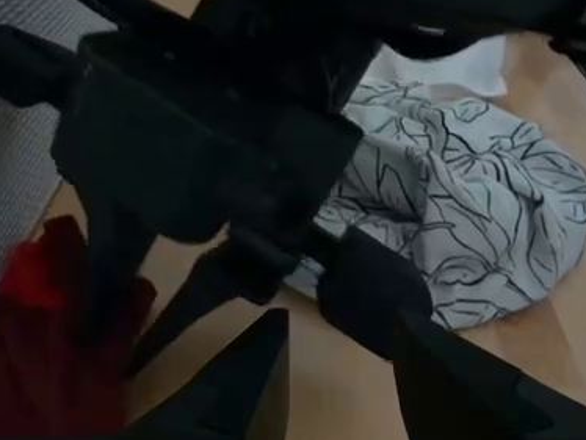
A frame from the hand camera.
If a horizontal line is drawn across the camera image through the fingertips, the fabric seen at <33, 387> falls below it.
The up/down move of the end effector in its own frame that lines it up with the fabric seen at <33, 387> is 6.2 cm down.
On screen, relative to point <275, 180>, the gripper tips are lower.
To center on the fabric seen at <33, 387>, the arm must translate left.
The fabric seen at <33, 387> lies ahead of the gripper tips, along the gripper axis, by 6.6 cm.
